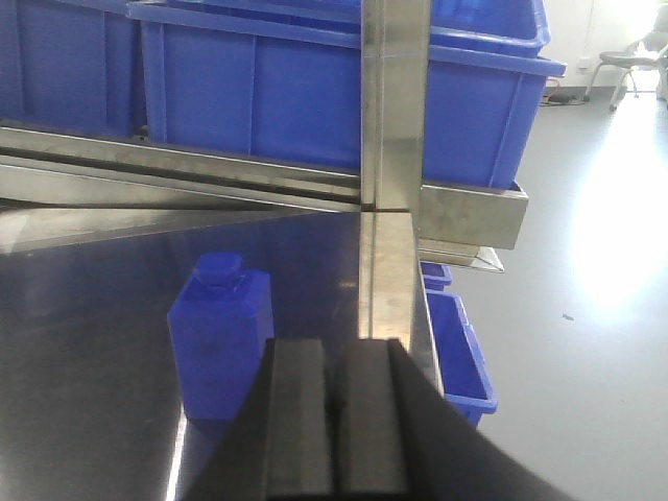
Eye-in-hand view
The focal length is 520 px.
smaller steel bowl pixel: Not in this picture.
